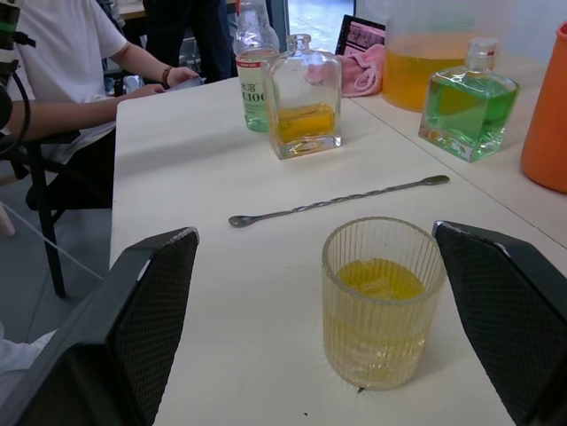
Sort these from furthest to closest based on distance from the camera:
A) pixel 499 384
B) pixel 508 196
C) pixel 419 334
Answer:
pixel 508 196
pixel 419 334
pixel 499 384

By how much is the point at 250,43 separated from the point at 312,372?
0.412 meters

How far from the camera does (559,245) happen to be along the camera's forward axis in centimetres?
30.4

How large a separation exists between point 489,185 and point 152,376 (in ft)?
1.333

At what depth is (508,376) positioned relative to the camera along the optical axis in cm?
7.1

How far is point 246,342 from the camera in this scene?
25.5cm

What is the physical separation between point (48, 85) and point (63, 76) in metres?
0.055

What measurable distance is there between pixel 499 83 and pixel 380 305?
35.6 cm

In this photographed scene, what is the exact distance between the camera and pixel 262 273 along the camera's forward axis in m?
0.304

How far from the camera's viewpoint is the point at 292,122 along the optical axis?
445 mm

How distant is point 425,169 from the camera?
42.0 centimetres

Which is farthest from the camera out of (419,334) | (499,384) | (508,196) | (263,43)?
(263,43)

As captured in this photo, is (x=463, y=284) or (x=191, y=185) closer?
(x=463, y=284)

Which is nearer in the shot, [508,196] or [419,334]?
[419,334]

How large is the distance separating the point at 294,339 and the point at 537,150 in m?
0.329

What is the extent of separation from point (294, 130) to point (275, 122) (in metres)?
0.027

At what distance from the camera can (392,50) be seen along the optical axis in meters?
0.540

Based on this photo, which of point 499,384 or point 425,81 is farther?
point 425,81

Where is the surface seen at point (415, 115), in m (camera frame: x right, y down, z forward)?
(0.208, -0.146, 0.537)

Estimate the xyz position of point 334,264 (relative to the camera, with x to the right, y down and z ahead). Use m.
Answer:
(0.033, 0.035, 0.221)

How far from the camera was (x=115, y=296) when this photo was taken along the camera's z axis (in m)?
0.062

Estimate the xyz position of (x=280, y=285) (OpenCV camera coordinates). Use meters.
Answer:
(-0.001, 0.063, 0.293)

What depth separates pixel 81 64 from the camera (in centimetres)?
98.4
